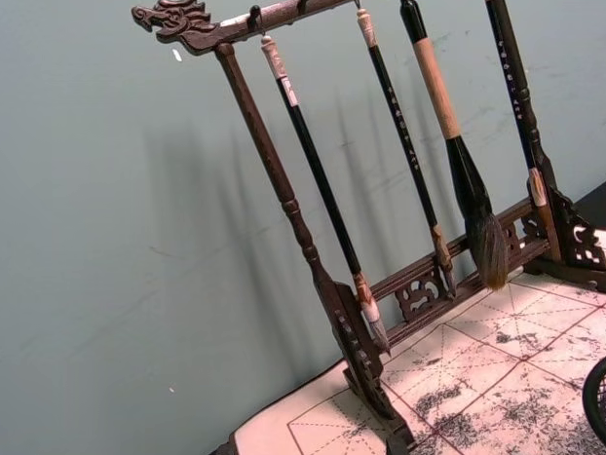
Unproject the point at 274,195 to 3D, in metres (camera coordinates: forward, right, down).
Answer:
(0.568, -0.043, -0.048)

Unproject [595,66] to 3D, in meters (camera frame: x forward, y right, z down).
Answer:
(0.724, 0.562, -0.309)

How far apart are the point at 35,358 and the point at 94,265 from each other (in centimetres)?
13.9

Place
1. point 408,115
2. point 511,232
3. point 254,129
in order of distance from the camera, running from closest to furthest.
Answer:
point 254,129 → point 511,232 → point 408,115

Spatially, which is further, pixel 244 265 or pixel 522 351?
pixel 244 265

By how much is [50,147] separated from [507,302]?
0.644m

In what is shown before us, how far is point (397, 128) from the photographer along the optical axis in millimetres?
444

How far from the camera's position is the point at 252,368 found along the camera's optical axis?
59.1cm

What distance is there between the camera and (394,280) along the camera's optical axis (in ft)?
1.498

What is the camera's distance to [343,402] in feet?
1.705

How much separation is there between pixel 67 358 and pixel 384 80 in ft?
1.749

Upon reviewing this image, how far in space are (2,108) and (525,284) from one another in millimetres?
730

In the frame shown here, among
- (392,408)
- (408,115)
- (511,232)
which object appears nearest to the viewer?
(392,408)

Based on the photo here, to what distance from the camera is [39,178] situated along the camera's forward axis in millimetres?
476

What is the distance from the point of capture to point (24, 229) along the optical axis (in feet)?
1.564

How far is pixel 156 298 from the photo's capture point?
534 millimetres

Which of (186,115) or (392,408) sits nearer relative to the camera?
(392,408)

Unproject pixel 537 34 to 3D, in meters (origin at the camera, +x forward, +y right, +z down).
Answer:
(0.671, 0.418, -0.344)

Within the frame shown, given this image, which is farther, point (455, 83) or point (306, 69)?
point (455, 83)

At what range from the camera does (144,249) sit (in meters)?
0.523

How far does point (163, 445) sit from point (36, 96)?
1.651ft

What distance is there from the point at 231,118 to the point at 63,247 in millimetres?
279

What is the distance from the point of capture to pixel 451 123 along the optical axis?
42.1 centimetres
